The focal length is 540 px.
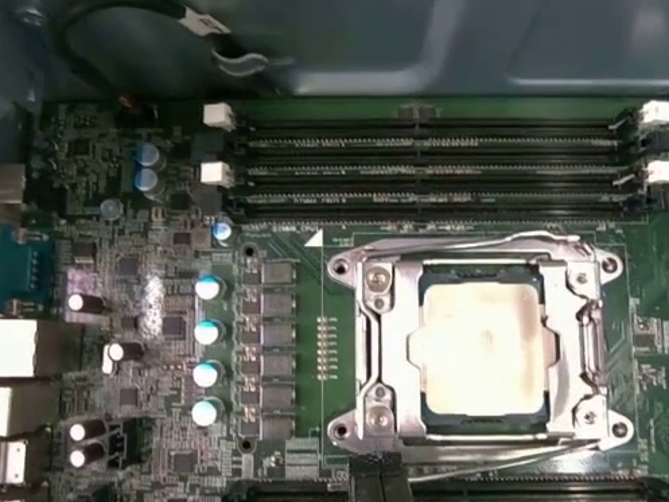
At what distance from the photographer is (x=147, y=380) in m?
0.18

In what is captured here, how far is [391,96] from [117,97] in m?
0.10

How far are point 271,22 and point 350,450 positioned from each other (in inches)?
5.38

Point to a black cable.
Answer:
(146,3)

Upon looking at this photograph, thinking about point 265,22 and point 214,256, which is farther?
point 214,256

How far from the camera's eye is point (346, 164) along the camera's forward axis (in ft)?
0.62

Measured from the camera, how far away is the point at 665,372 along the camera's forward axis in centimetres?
17.8

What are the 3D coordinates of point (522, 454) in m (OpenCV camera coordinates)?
(0.062, 0.067, 0.173)

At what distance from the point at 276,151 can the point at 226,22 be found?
0.05 metres

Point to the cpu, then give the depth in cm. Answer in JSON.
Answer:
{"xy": [483, 346], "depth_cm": 17.3}

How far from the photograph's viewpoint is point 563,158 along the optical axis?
0.616 ft

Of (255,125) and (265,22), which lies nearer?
(265,22)

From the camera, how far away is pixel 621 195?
186 mm

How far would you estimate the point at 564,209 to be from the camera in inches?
7.32

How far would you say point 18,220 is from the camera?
19.0 centimetres

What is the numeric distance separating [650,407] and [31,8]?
224 mm

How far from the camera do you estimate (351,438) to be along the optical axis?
176 millimetres

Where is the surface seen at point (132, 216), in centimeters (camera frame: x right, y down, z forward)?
(-7.2, -1.2, 19.2)
